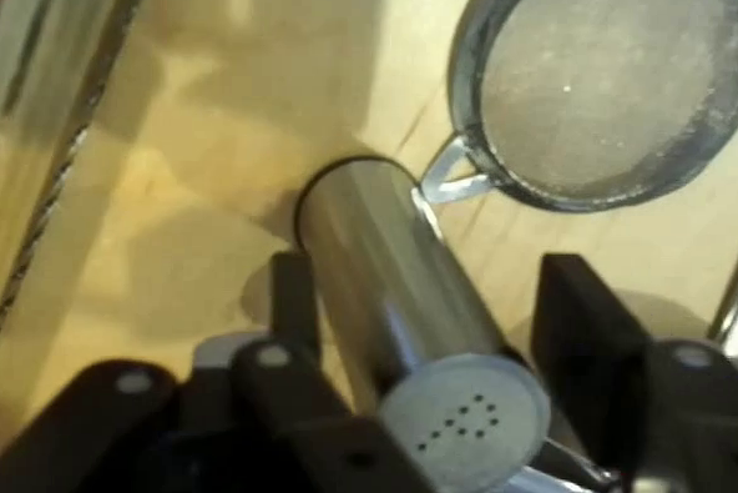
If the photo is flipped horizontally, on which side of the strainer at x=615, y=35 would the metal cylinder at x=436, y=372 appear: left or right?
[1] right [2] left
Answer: 1
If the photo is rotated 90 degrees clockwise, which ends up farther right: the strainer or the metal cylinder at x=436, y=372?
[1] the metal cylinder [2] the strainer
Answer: 2
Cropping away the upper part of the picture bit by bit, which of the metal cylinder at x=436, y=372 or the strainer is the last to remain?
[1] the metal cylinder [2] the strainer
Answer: 1
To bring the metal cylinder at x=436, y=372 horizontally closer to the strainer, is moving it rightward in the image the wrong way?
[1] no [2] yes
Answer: 1
